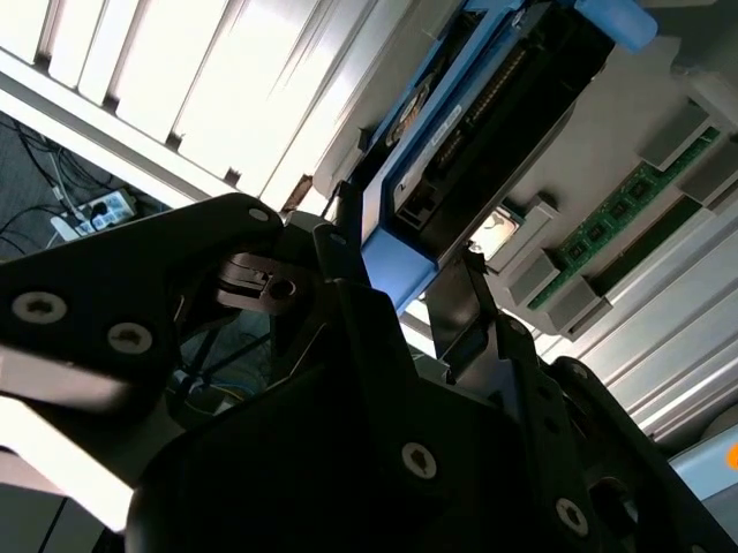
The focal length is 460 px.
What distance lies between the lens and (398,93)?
0.814 feet

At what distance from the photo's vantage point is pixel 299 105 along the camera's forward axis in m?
0.261

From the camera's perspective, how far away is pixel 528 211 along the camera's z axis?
27.2cm

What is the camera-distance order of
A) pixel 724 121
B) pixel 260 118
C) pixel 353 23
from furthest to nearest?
pixel 260 118
pixel 353 23
pixel 724 121

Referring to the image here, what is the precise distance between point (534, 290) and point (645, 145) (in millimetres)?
103

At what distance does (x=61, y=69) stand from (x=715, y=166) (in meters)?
0.370

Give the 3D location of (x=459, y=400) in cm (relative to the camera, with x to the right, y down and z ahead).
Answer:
(1.7, 2.4, 8.6)

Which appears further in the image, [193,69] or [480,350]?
[193,69]

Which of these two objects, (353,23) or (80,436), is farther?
(353,23)

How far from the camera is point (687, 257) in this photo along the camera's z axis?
300mm

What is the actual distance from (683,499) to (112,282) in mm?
113

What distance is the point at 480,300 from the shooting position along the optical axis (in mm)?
126

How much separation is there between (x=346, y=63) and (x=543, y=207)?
0.457ft

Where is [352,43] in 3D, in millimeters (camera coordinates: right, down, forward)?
(-8, -124, 243)

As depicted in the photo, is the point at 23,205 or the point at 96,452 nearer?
the point at 96,452

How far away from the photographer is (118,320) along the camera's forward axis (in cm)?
6.7

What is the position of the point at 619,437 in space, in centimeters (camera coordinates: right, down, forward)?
(5.7, 3.7, 10.2)

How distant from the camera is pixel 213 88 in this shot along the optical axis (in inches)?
10.14

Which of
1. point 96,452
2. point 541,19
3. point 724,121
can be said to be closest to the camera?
point 96,452

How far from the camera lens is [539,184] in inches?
10.63

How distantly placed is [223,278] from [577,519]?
0.080 m

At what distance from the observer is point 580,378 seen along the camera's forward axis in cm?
11.5

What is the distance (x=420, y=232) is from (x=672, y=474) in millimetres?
80
